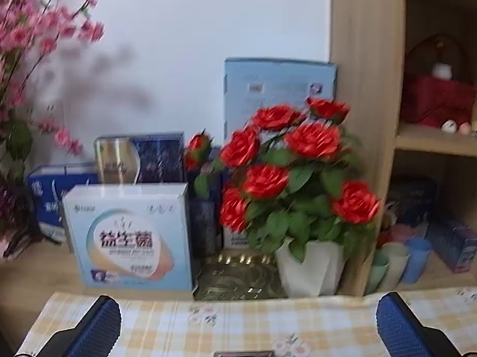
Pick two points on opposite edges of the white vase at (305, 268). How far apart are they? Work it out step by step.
True span ≈ 13.4 cm
Edges: (278, 268), (342, 268)
Span in the image = 342 - 278 = 64 px
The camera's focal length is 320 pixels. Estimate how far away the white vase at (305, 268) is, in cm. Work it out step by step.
Depth = focal length × true span / span in the image = 320 × 13.4 / 64 = 67.0 cm
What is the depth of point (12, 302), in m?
0.609
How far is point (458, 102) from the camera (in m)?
0.647
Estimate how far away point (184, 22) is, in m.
0.733
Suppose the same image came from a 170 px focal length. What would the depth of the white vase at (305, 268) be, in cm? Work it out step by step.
Depth = focal length × true span / span in the image = 170 × 13.4 / 64 = 35.6 cm
